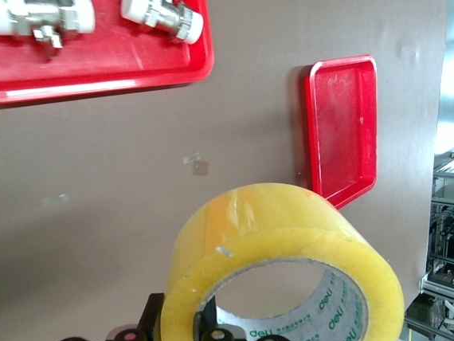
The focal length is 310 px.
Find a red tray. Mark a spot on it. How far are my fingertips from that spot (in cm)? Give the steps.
Where the fingertips would meet: pixel (182, 311), depth ≈ 16.4 cm
Red tray: pixel (341, 84), depth ≈ 72.1 cm
Forward = object depth − fingertip depth = 72.1 − 16.4 = 55.7 cm
Right of the fingertips ≈ 33.9 cm
Down from the fingertips ≈ -32.2 cm
Total distance = √(forward² + right² + down²) = √(55.7² + 33.9² + (-32.2)²) = 72.7 cm
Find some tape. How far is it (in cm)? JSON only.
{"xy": [255, 226], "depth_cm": 12.2}
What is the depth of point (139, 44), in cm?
42.0
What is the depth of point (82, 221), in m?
0.41
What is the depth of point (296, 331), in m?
0.18
